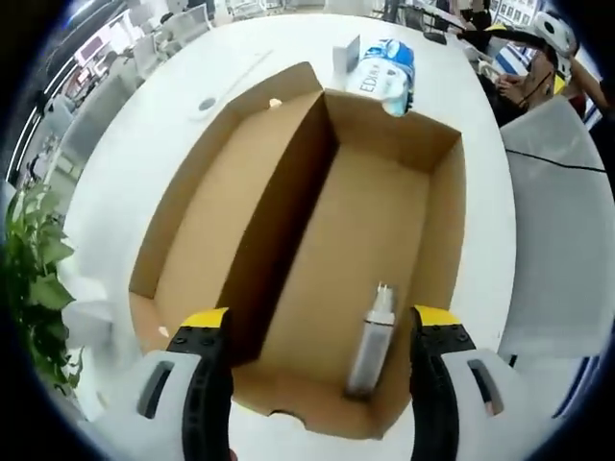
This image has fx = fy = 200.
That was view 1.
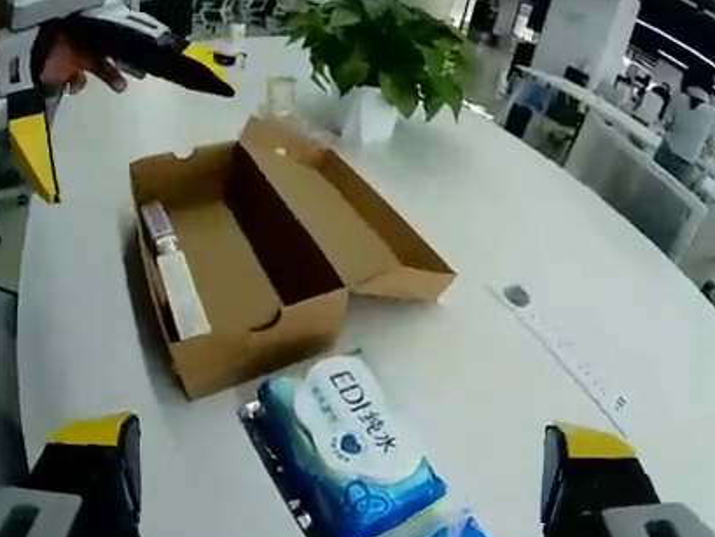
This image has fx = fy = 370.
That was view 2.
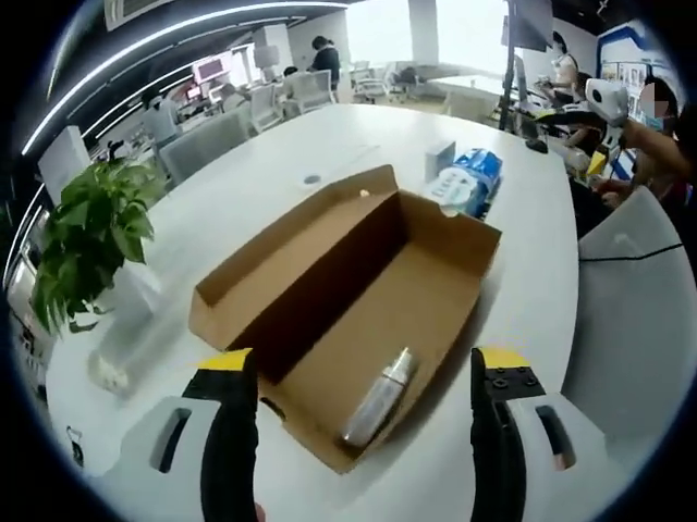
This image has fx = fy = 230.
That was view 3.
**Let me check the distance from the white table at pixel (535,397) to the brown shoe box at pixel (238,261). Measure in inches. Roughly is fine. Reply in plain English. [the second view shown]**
The Euclidean distance from the white table at pixel (535,397) to the brown shoe box at pixel (238,261) measures 15 inches.

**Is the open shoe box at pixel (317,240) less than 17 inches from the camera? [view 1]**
yes

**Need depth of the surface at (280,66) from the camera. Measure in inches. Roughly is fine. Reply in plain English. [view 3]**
From the lens, the surface at (280,66) is about 160 inches away.

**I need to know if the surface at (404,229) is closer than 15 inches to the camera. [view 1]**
yes

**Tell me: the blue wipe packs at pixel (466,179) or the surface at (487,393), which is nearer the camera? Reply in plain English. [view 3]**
Looking at the blue wipe packs at pixel (466,179) and the surface at (487,393), what sits nearer the lens is the surface at (487,393).

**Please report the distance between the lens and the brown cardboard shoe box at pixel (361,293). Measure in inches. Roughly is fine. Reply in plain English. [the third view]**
The estimated depth of the brown cardboard shoe box at pixel (361,293) from the camera is 12 inches.

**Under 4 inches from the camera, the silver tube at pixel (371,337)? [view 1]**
no

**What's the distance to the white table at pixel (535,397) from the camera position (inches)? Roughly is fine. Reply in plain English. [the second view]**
The distance between the lens and the white table at pixel (535,397) is 14 inches.

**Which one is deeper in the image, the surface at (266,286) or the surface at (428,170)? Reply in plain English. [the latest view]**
Between the surface at (266,286) and the surface at (428,170), the one that lies farther from the camera is the surface at (428,170).

